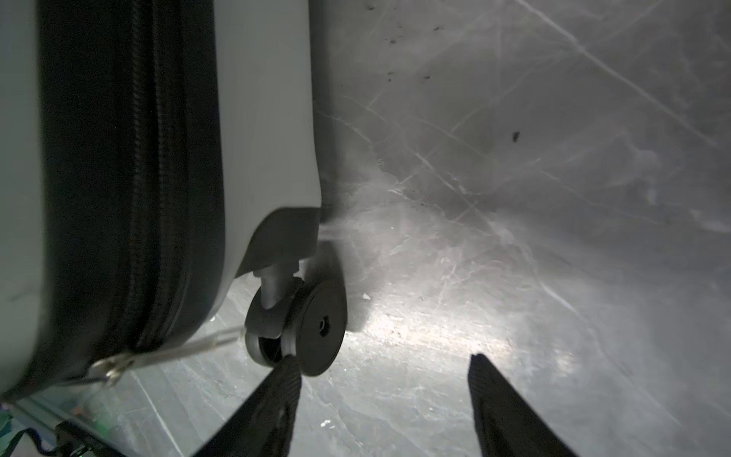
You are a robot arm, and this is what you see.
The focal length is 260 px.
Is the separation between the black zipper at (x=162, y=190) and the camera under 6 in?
Yep
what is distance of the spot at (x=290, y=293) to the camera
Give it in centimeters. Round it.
16 cm
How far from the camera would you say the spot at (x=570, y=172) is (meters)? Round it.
0.14 m
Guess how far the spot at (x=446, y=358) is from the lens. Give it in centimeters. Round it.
17 cm
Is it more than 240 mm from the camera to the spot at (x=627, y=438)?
Nope
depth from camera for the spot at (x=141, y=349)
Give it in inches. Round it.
4 in
